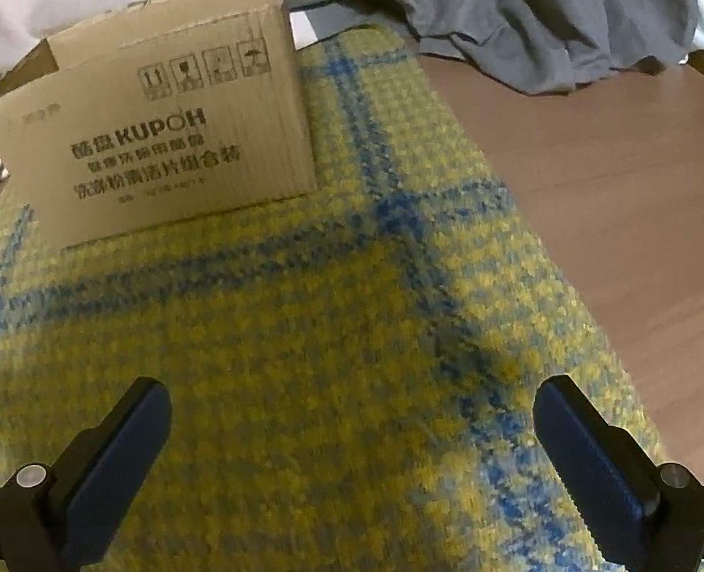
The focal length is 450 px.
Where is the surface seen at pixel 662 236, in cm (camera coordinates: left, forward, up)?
(-23.8, 28.4, 3.3)

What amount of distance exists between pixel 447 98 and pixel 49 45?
408mm

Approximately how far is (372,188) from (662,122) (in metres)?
0.338

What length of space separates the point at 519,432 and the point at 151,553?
0.199 m

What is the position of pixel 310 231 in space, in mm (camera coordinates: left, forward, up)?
(30, 316, 38)

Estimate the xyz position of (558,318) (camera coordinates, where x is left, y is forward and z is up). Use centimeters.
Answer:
(-12.2, 24.7, -2.1)

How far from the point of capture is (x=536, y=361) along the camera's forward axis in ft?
0.765

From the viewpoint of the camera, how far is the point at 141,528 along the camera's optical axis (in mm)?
195

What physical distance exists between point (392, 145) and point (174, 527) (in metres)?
0.327

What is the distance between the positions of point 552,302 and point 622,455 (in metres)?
0.197

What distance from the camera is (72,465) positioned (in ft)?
0.225

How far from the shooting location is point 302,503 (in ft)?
0.662

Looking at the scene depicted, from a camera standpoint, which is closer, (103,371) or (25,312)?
(103,371)

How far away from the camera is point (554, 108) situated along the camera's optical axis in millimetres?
401

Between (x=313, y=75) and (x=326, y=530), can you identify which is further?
(x=313, y=75)

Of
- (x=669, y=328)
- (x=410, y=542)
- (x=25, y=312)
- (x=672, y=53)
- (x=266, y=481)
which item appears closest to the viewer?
(x=410, y=542)

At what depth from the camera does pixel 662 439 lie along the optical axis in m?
0.197

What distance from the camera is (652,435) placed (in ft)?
0.634

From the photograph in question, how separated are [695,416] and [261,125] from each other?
0.331m

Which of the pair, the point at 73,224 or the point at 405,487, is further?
the point at 73,224

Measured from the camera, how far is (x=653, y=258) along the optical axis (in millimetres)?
273

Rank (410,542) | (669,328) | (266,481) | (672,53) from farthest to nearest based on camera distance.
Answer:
1. (672,53)
2. (669,328)
3. (266,481)
4. (410,542)

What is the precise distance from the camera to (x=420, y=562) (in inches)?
7.00
